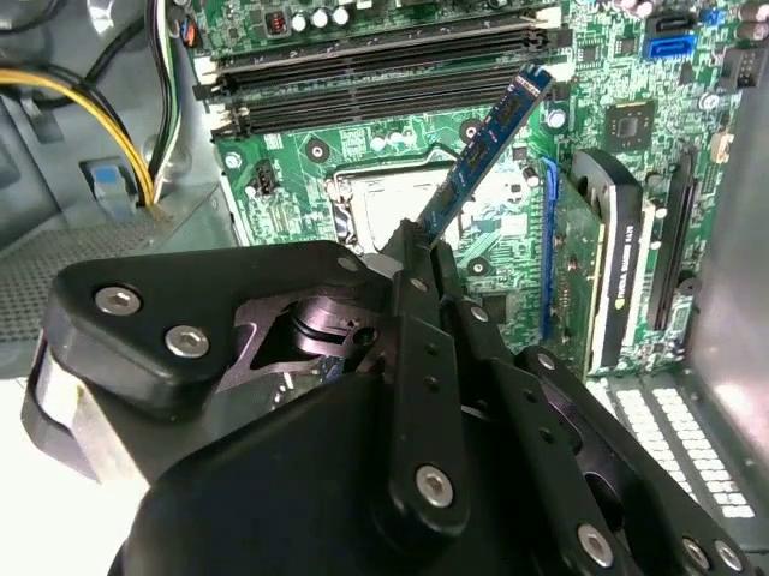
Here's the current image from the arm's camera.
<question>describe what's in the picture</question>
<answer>A black robotic gripper holds a blue memory stick over a green motherboard with memory slots, an expansion card and some cables nearby.</answer>
<question>Quick one: the ram at (487, 144) or the card at (601, 276), which is farther out from the camera? Return JSON.</question>
<answer>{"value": "card"}</answer>
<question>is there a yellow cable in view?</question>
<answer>Yes, there's a yellow cable on the left side.</answer>
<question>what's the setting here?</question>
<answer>It's the inside of an open metal computer case.</answer>
<question>Estimate the physical length of the ram at (487, 144) from the picture. [mm] Return JSON.</question>
<answer>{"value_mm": 61}</answer>
